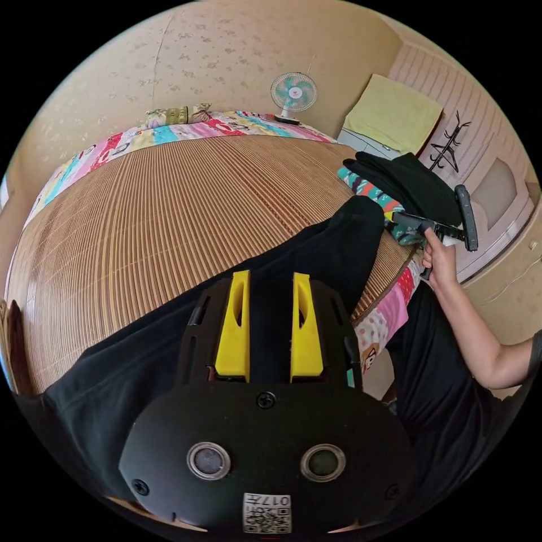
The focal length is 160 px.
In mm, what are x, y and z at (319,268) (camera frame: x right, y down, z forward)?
(66, -12, 225)

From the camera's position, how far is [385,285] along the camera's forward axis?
0.254 m

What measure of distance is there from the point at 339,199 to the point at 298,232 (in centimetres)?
21.7

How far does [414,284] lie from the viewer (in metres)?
0.300

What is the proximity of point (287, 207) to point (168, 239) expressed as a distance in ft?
0.723

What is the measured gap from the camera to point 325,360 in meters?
0.065

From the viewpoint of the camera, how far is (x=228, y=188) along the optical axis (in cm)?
29.2

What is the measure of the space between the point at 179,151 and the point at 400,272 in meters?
0.688

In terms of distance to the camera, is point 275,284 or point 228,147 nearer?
point 275,284

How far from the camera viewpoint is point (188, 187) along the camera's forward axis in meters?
0.267

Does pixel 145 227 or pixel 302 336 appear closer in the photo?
pixel 302 336

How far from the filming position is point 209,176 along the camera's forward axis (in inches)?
11.91

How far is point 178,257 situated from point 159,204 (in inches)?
5.53

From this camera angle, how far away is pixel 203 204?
25.2cm

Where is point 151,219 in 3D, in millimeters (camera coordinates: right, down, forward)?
(-206, -96, 211)

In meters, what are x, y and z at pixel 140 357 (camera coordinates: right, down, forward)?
(-0.141, 0.085, 0.119)

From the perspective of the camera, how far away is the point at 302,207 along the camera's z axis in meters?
0.310

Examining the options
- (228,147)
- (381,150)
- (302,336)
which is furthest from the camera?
(381,150)

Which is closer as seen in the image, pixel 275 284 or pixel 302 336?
pixel 302 336

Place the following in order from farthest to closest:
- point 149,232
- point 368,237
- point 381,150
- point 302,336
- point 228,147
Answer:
point 381,150, point 228,147, point 368,237, point 149,232, point 302,336

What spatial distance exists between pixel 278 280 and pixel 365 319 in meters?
0.143

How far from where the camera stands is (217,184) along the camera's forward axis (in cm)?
29.1

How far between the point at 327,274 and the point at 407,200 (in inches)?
13.23
